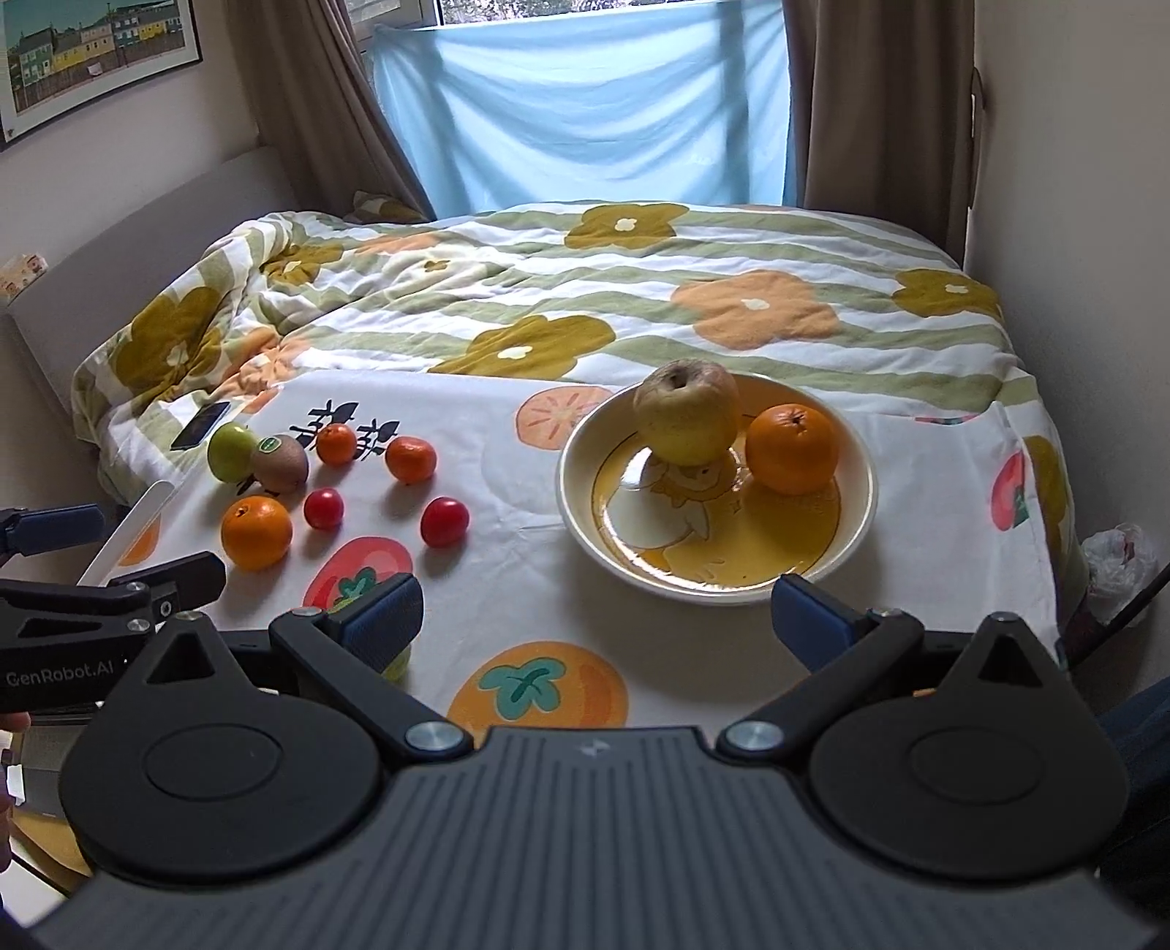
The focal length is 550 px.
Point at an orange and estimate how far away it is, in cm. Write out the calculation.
Location: (790, 446)
Edge pixels: (791, 403), (791, 495)
Apparent span = 495 - 403 = 92 px
True span ~ 5.6 cm
Distance = focal length * true span / apparent span = 550 * 5.6 / 92 = 33.5 cm
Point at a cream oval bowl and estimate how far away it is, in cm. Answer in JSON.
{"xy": [607, 427], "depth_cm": 38.3}
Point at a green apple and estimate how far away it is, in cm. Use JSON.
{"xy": [229, 450], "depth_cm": 40.0}
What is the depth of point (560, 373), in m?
0.78
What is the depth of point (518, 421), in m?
0.44
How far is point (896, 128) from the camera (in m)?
1.06
